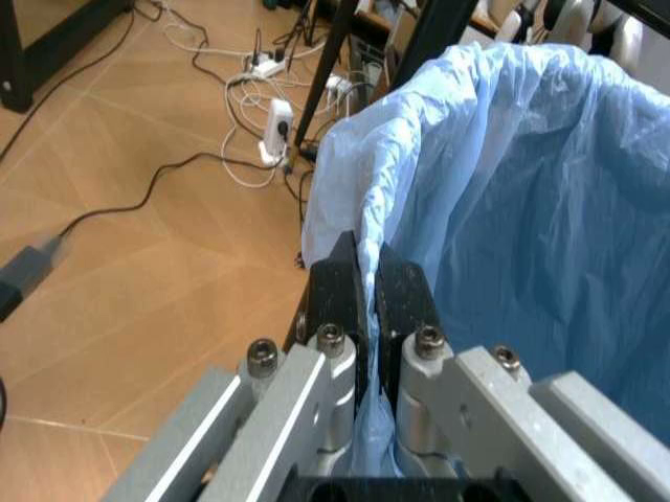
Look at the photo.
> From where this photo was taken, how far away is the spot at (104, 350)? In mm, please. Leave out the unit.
685
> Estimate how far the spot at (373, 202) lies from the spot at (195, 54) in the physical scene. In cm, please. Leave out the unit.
161.3
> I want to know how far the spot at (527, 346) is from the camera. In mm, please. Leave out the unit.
210
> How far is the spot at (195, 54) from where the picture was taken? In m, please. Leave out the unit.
1.456
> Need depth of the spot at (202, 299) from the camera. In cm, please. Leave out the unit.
82.7
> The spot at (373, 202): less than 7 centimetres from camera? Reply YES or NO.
NO
